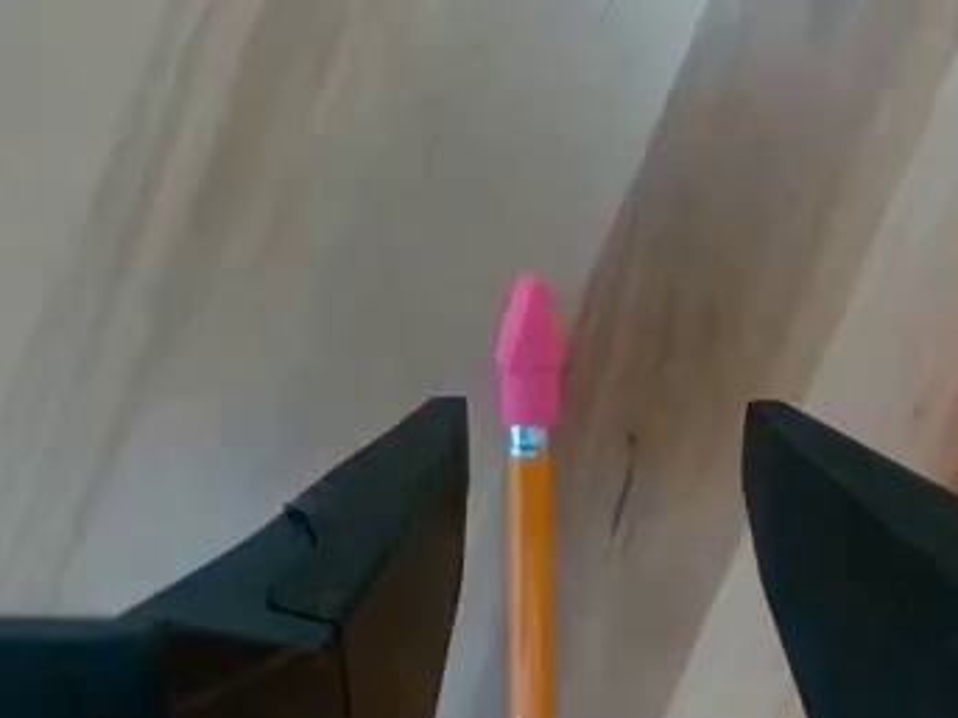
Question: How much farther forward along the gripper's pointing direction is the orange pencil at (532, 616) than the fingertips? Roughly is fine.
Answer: about 0.03 meters

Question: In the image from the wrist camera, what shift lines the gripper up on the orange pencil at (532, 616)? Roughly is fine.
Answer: 0.01 meters to the left, 0.05 meters down

